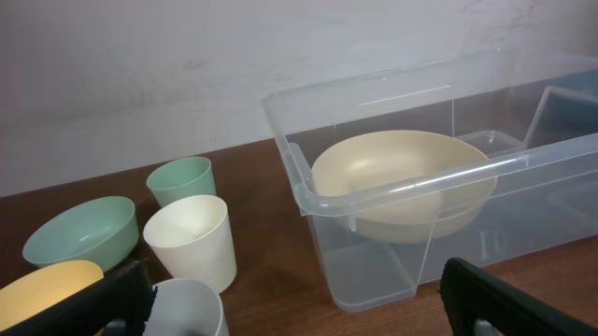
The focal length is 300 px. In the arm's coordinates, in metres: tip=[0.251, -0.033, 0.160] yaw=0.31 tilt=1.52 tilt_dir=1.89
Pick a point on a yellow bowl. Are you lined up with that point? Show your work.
Yellow bowl: at (49, 285)
Spot straight below the gripper: below the image
Offset right in the image ≈ -0.274 m
Offset up in the image ≈ 0.138 m
Image right, in the arm's axes = (cos(yaw), sin(yaw)) = (cos(0.31), sin(0.31)) = (0.952, 0.305)
Image up, in the arm's axes = (-sin(yaw), cos(yaw)) = (-0.305, 0.952)
Move = offset right × image right + offset up × image up = -0.274 × (0.952, 0.305) + 0.138 × (-0.305, 0.952) = (-0.303, 0.048) m
Target = tip + move = (0.251, -0.033) + (-0.303, 0.048) = (-0.052, 0.015) m
Length of the move = √((-0.303)² + 0.048²) = 0.307 m
Lined up (within 0.02 m)? 0.307 ≥ 0.02, so no
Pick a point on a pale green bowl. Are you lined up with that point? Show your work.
Pale green bowl: at (92, 233)
Spot straight below the gripper: below the image
Offset right in the image ≈ -0.314 m
Offset up in the image ≈ 0.252 m
Image right, in the arm's axes = (cos(yaw), sin(yaw)) = (cos(0.31), sin(0.31)) = (0.952, 0.305)
Image up, in the arm's axes = (-sin(yaw), cos(yaw)) = (-0.305, 0.952)
Move = offset right × image right + offset up × image up = -0.314 × (0.952, 0.305) + 0.252 × (-0.305, 0.952) = (-0.376, 0.144) m
Target = tip + move = (0.251, -0.033) + (-0.376, 0.144) = (-0.125, 0.111) m
Length of the move = √((-0.376)² + 0.144²) = 0.403 m
Lined up (within 0.02 m)? 0.403 ≥ 0.02, so no
